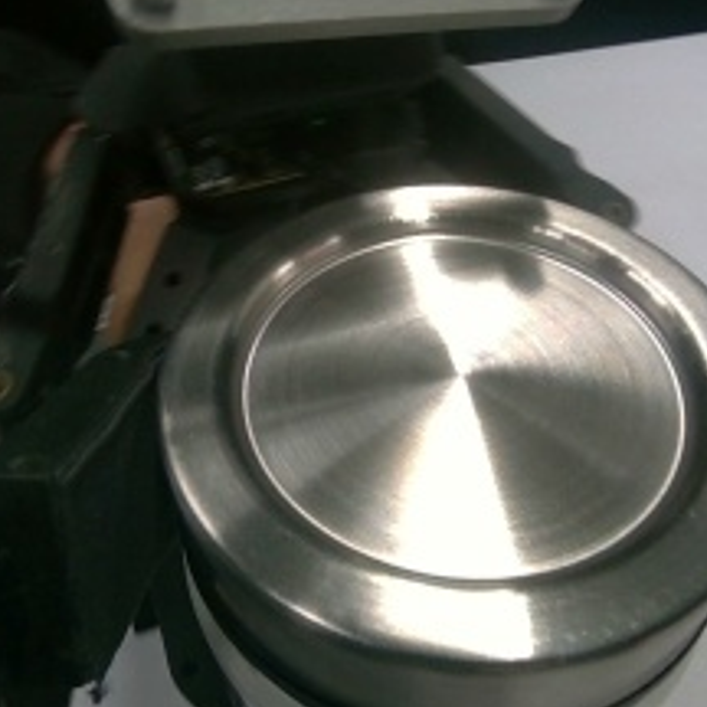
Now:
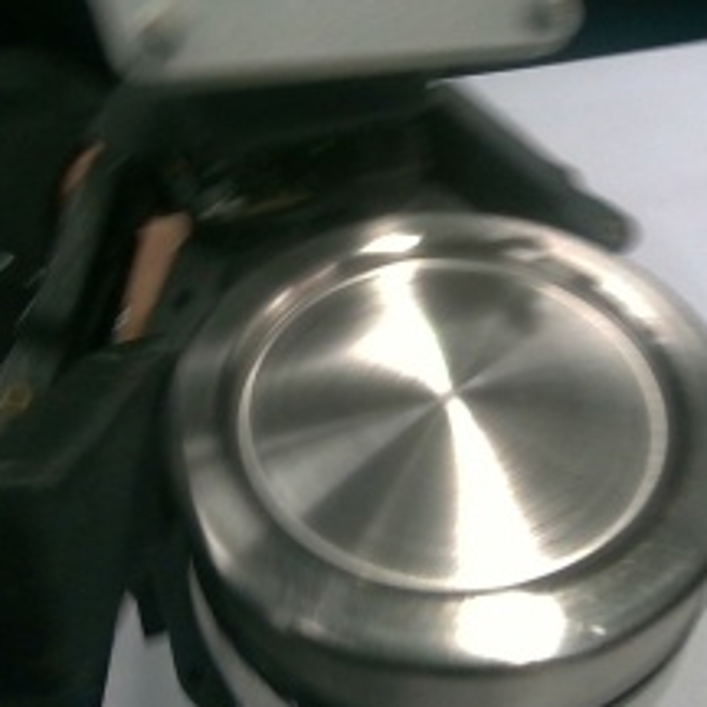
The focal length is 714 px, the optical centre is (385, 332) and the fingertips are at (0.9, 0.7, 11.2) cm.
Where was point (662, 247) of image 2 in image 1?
[658, 233]
